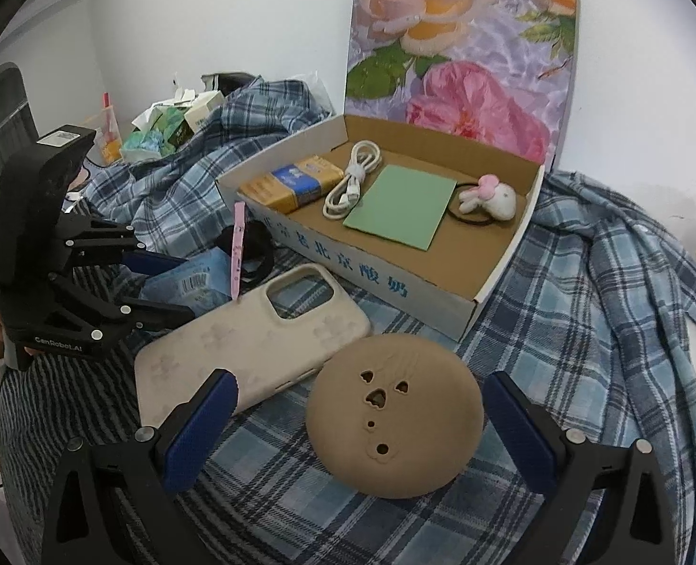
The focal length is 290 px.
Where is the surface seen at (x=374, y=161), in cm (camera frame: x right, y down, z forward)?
(2.6, -12.3, 27.8)

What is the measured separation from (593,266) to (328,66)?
19.70 inches

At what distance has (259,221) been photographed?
219 millimetres

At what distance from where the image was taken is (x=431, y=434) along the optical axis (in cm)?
10.8

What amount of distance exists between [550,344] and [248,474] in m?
0.184

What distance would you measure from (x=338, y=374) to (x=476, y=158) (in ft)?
0.788

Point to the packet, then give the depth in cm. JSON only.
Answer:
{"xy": [192, 284], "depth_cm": 17.1}

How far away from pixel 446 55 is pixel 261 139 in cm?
26.1

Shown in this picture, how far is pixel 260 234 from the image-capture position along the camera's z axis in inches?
8.34

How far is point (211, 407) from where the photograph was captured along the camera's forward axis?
8.6 centimetres

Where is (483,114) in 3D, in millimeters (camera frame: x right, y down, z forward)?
(148, -188, 260)

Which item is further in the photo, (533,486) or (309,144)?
(309,144)

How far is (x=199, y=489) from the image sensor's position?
9.9 centimetres

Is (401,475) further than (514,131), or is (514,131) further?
(514,131)

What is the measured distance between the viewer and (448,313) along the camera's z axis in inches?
5.59

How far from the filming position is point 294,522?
9.9 cm

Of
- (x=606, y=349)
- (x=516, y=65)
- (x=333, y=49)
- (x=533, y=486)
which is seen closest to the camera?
(x=533, y=486)

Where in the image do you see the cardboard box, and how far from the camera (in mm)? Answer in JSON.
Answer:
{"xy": [359, 275], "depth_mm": 176}

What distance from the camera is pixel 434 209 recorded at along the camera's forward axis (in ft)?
0.745
